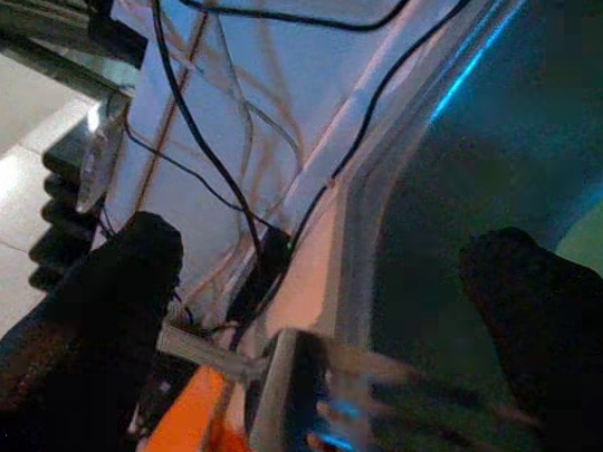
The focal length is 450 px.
The distance from the camera to the surface at (341, 78) comes out to 434 mm.
From the camera's viewpoint, the farther of the surface at (128, 115) and the surface at (404, 41) is the surface at (128, 115).
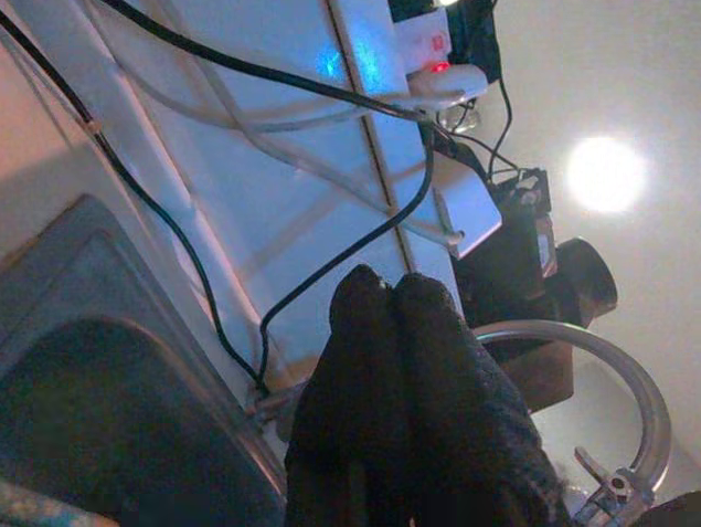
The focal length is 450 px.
The distance from the camera to the surface at (134, 387) comes out to 342 mm.
From the camera's viewpoint, the farther of the surface at (543, 244) and the surface at (76, 318) is the surface at (543, 244).
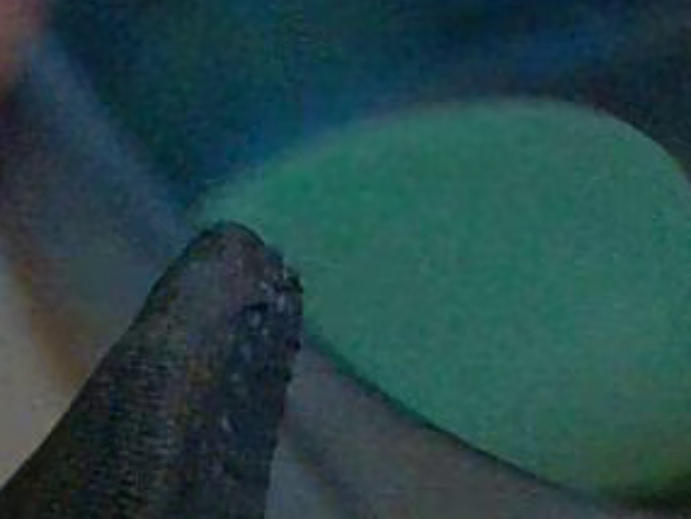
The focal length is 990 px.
The distance from the camera to the surface at (47, 277) comes out to 166 mm.
From the camera's viewpoint, the farther of the surface at (93, 226) and the surface at (88, 447) is the surface at (93, 226).
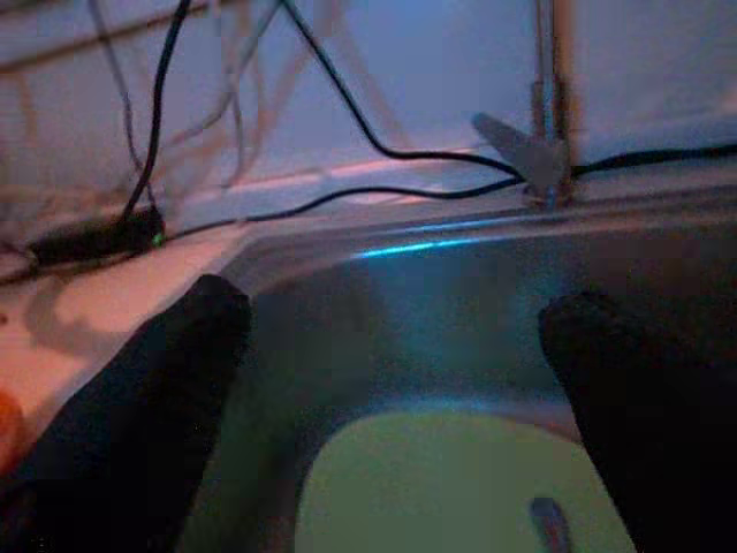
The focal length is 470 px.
The distance from the camera to the surface at (488, 318) comes out to 354 mm.
From the camera's viewpoint, the farther of the surface at (256, 247) and the surface at (250, 181) is the surface at (250, 181).
